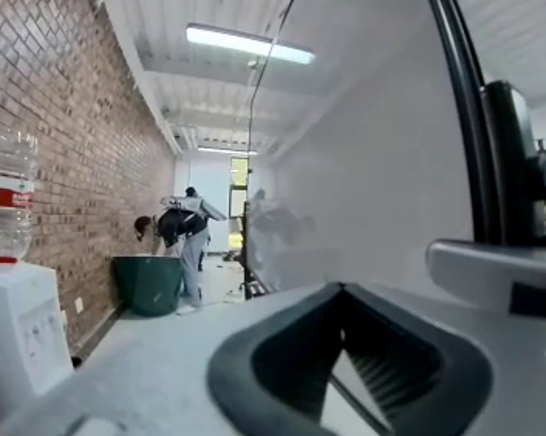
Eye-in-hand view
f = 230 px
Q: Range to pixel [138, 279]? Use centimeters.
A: 202.3 centimeters
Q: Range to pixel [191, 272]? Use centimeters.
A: 250.8 centimeters
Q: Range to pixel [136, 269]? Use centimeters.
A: 198.8 centimeters
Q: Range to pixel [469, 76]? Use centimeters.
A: 8.6 centimeters
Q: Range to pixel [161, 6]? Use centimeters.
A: 144.7 centimeters
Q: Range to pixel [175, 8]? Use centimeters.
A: 147.2 centimeters
